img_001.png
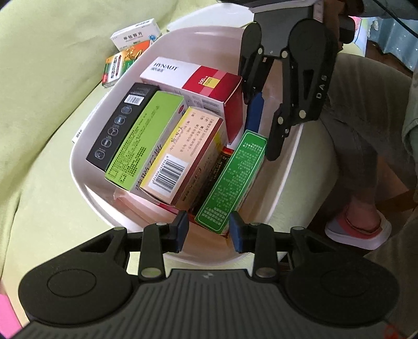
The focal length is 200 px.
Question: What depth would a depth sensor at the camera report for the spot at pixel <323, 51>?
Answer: ~0.102 m

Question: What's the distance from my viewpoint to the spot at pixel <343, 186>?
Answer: ~0.422 m

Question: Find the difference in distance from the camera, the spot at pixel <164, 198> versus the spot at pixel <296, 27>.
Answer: ~0.063 m

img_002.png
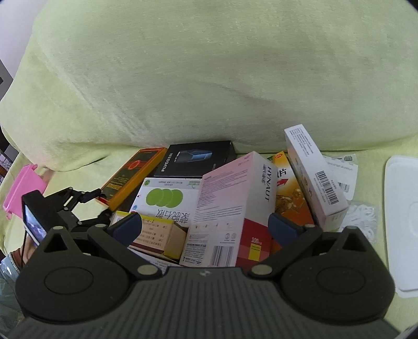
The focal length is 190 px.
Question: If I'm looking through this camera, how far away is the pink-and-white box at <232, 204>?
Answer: ~0.187 m

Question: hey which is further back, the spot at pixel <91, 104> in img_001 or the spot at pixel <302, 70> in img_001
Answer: the spot at pixel <91, 104> in img_001

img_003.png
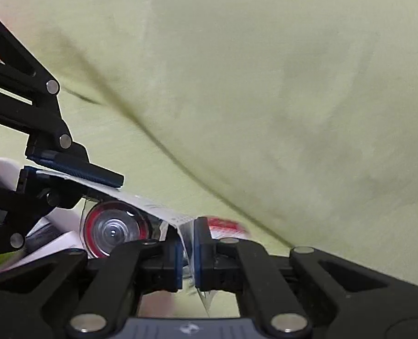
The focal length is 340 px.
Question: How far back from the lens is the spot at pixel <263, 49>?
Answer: ~0.439 m

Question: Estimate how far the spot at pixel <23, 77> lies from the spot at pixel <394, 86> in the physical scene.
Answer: ~0.370 m

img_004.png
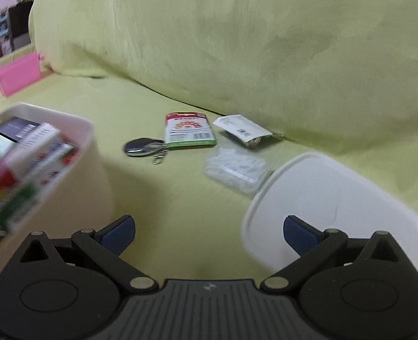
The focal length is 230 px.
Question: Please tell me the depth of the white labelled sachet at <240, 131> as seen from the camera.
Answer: ~0.347 m

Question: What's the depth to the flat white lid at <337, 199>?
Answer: ~0.284 m

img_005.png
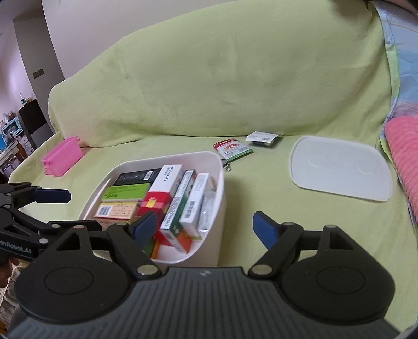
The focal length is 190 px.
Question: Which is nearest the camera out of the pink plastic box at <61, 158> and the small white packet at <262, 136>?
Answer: the small white packet

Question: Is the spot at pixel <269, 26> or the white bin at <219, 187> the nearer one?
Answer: the white bin at <219, 187>

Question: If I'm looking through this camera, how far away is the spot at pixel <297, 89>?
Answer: ~0.450 m

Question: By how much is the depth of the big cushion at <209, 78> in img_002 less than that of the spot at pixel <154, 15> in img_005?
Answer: 0.474 m

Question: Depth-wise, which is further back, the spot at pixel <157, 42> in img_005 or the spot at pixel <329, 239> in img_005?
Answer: the spot at pixel <157, 42> in img_005

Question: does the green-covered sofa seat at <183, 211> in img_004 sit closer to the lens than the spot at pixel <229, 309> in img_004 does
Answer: no

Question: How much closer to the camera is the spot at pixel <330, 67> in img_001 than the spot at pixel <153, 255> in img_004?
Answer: 0.118 m

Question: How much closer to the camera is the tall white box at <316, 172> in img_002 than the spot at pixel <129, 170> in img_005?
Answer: 0.269 m

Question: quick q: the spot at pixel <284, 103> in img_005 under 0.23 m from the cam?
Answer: no

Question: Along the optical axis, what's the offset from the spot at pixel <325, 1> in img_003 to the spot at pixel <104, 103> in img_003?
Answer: ~0.369 m

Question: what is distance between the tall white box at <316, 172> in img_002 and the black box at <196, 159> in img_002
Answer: ~0.194 m

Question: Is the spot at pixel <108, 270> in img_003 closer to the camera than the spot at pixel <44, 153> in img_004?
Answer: yes

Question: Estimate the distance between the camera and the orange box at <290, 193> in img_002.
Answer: ~0.213 m

